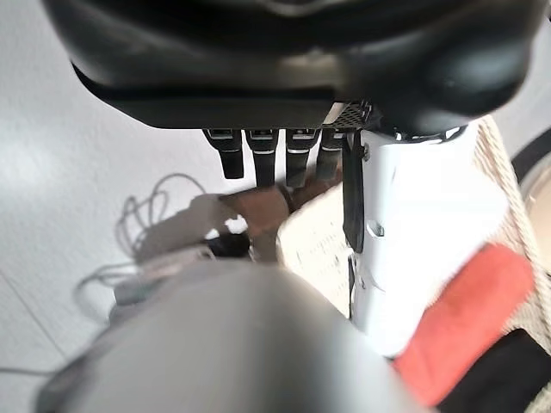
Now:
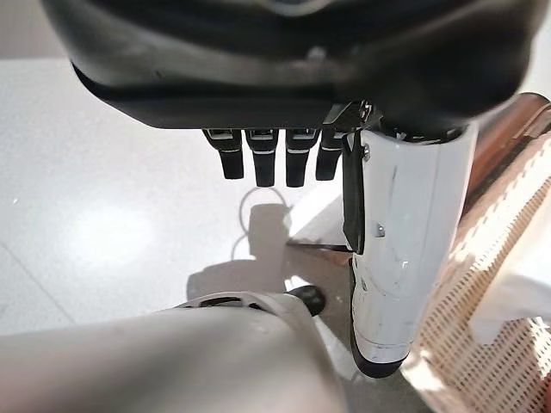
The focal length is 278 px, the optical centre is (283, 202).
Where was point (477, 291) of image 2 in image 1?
hidden
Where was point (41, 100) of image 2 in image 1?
out of view
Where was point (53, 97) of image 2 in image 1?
out of view
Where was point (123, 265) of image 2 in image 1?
[35, 161]
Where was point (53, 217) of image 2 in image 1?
out of view
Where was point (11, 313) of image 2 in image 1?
out of view
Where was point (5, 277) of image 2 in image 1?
out of view
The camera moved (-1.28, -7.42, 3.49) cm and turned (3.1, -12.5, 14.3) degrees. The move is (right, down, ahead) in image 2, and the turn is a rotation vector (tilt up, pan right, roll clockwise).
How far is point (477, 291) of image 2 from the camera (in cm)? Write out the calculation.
Same point in image 1: hidden, so can't triangulate
Depth by eye ~ 25.6 cm
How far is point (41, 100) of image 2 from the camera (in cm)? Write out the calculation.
Same point in image 1: out of view, so can't triangulate
Depth by eye ~ 63.8 cm
